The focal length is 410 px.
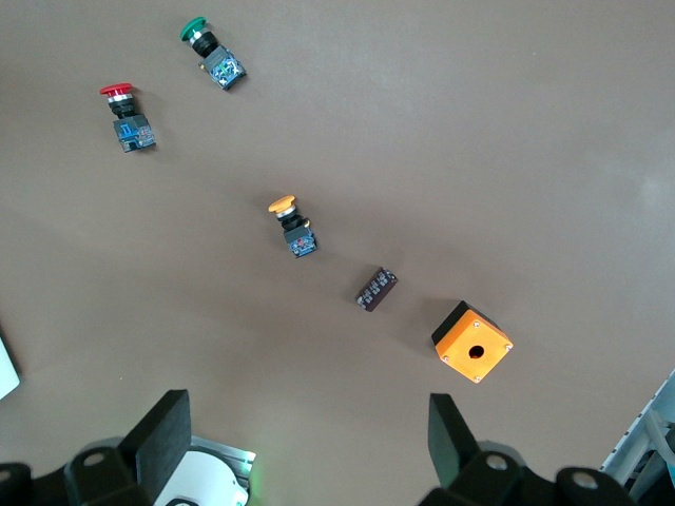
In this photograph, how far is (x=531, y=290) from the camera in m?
0.606

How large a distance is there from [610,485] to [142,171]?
1.933ft

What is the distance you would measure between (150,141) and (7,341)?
0.407 metres

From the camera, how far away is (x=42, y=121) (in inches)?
20.95

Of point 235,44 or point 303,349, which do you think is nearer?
point 235,44

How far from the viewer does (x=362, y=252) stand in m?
0.588

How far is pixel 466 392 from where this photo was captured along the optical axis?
0.661 m

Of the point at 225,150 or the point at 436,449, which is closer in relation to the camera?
the point at 436,449

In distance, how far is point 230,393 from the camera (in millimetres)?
662

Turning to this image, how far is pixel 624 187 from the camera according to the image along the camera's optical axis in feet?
1.833

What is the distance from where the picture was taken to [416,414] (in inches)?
26.53

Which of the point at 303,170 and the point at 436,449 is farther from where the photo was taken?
the point at 303,170

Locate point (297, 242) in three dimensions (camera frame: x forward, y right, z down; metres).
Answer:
(0.555, -0.057, -0.016)

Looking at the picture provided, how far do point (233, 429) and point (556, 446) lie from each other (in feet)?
1.807

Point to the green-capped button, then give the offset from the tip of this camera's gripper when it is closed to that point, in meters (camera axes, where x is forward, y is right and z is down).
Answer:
[211, 54], offset (0.321, -0.143, -0.300)

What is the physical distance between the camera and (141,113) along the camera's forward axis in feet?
1.734

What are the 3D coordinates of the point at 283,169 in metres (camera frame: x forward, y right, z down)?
(0.552, -0.077, -0.116)

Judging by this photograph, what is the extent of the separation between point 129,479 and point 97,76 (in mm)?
562
